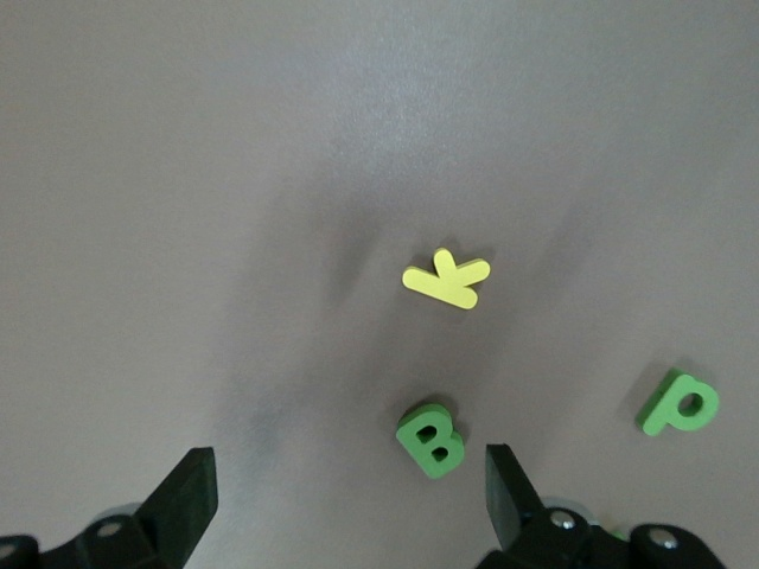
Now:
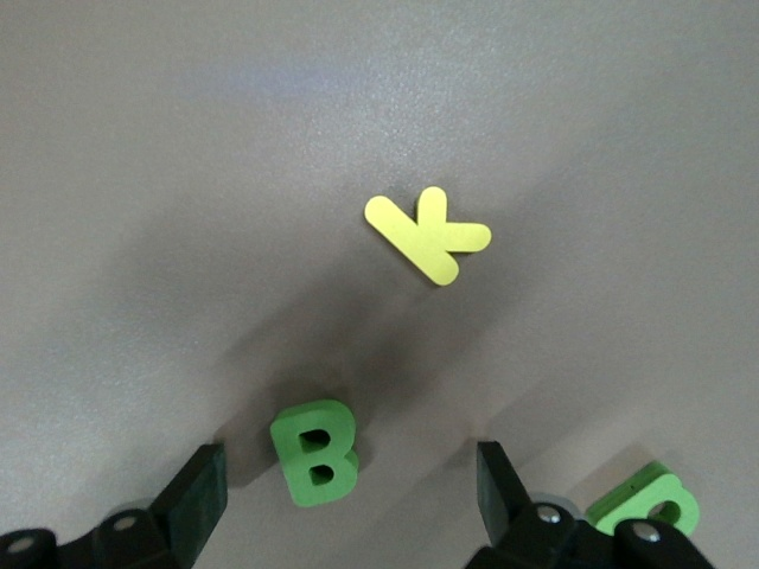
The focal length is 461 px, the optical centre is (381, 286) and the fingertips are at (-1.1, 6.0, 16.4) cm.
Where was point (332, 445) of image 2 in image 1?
[439, 433]
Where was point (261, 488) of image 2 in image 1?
[405, 474]
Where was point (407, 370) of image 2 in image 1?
[470, 368]
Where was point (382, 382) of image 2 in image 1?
[457, 381]
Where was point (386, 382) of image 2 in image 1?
[459, 381]
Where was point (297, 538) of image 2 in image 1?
[440, 500]
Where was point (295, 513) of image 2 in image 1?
[434, 484]
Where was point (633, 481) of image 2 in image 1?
[661, 388]
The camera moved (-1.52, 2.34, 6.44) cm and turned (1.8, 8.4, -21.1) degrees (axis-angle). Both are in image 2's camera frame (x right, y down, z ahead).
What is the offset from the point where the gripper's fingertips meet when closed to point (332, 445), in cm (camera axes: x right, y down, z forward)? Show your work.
In image 1: (439, 433)
Lens distortion: small
Without the rotation = (439, 433) rotated by (-1.8, -8.4, 21.1) degrees = (313, 448)
Parallax in x = 313 - 332 = -19 px
Pixels from centre = 313 - 381 = -68 px
Depth = (focal length * move right - pixels from centre * move ahead) / parallax = (461 * (-1.52) - (-68) * 6.44) / (-19) = (-700.72 - (-437.92)) / (-19) = -262.8 / (-19) = 13.8 cm
Right of the camera = (x - centre x) * depth / focal length = (332 - 381) * 13.8 / 461 = -1.5 cm
Down from the camera = (y - centre y) * depth / focal length = (445 - 286) * 13.8 / 461 = 4.8 cm
Offset = (right, down, depth) - fingertips = (-1.5, 4.8, 13.8) - (-1.1, 6.0, 16.4) = (-0.4, -1.2, -2.6) cm
Between the fingers? maybe
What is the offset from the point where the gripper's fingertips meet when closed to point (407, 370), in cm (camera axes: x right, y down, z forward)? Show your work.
In image 1: (470, 368)
Lens distortion: small
Without the rotation = (470, 368) rotated by (-1.8, -8.4, 21.1) degrees = (366, 396)
Parallax in x = 366 - 407 = -41 px
Pixels from centre = 366 - 381 = -15 px
Depth = (focal length * move right - pixels from centre * move ahead) / parallax = (461 * (-1.52) - (-15) * 6.44) / (-41) = (-700.72 - (-96.6)) / (-41) = -604.12 / (-41) = 14.7 cm
Right of the camera = (x - centre x) * depth / focal length = (407 - 381) * 14.7 / 461 = 0.8 cm
Down from the camera = (y - centre y) * depth / focal length = (370 - 286) * 14.7 / 461 = 2.7 cm
Offset = (right, down, depth) - fingertips = (0.8, 2.7, 14.7) - (-1.1, 6.0, 16.4) = (1.9, -3.3, -1.7) cm
Between the fingers? no
